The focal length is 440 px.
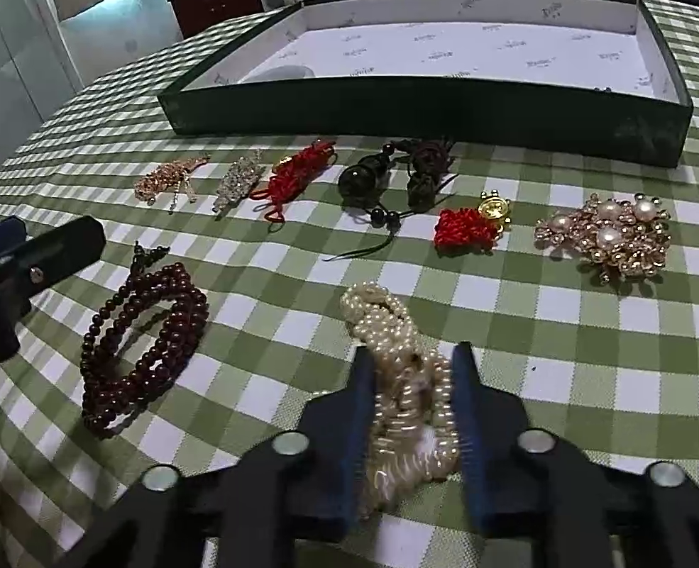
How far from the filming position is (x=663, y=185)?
15.0 cm

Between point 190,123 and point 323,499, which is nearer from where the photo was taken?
point 323,499

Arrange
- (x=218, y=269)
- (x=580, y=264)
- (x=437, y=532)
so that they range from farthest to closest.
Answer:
(x=218, y=269) → (x=580, y=264) → (x=437, y=532)

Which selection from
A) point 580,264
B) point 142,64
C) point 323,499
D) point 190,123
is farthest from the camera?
point 142,64

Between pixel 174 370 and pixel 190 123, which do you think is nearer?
pixel 174 370

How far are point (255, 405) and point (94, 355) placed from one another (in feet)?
0.268

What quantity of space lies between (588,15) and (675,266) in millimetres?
265

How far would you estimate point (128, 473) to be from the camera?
0.126 m

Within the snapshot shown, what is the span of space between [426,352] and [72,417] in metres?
0.145

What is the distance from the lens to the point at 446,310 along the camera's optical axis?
0.462 ft

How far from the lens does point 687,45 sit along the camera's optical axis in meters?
0.239

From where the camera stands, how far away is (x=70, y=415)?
0.486ft

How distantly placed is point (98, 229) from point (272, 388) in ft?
0.289

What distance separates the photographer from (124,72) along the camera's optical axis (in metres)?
0.532

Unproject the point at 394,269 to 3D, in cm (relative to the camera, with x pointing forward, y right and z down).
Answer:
(15.8, 1.6, -0.5)

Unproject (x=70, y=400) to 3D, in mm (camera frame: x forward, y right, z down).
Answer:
(154, -121, 51)

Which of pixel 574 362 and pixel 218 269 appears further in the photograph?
pixel 218 269

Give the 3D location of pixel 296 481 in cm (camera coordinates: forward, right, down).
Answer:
(7.1, -1.0, 3.5)

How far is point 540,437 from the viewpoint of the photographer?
72mm

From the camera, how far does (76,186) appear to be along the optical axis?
294 millimetres

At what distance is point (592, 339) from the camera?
11.9cm

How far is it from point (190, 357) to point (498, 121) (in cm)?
16.5

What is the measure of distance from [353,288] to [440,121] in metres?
0.100
